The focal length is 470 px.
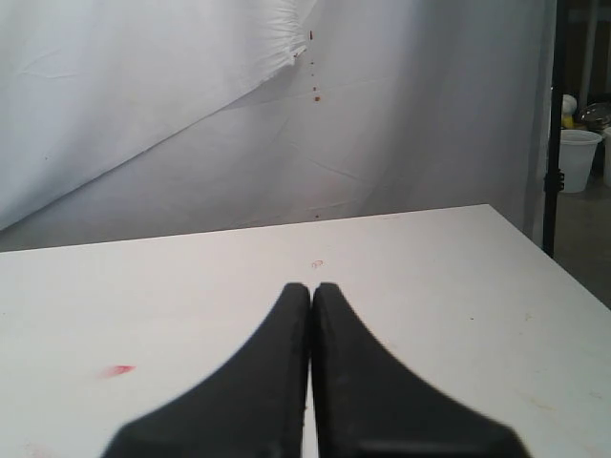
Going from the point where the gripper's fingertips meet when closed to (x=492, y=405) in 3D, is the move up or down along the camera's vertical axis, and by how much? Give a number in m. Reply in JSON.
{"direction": "down", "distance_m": 0.122}

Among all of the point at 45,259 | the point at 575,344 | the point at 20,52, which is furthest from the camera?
the point at 20,52

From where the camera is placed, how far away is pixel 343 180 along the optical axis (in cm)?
107.9

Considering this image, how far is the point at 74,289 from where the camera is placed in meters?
0.607

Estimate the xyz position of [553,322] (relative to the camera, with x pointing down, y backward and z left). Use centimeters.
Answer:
(11.1, -47.1, -24.7)

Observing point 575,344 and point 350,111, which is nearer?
point 575,344

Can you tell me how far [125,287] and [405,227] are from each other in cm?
39.8

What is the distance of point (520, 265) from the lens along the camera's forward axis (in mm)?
576

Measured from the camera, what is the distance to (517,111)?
1067 mm

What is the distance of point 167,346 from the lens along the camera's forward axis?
1.580 feet

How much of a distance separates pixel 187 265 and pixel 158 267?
0.135 ft

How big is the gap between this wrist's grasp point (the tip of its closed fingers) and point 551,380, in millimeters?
366

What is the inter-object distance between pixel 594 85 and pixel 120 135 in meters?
3.642

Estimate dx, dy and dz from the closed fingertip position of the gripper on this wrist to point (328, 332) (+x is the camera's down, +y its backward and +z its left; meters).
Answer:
(-0.011, 0.030, -0.003)

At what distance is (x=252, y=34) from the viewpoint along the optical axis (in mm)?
909

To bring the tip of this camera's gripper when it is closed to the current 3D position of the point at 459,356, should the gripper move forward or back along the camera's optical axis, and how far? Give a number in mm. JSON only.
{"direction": "forward", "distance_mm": 315}

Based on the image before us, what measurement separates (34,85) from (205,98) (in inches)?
13.07

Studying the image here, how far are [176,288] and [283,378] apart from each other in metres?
0.544

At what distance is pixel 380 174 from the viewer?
42.61 inches

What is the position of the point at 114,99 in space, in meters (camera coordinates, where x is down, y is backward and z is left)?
(-0.226, -0.959, 0.385)

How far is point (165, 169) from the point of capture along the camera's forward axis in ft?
3.378

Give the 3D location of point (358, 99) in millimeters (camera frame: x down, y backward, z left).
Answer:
(-242, -1020, -117)

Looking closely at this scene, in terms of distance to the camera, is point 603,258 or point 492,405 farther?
point 603,258

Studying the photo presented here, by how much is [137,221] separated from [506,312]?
0.827 metres

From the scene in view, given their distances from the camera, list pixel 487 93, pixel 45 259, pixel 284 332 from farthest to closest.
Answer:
pixel 487 93 → pixel 45 259 → pixel 284 332

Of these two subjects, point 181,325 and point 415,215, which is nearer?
point 181,325

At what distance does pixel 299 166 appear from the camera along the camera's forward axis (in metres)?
1.058
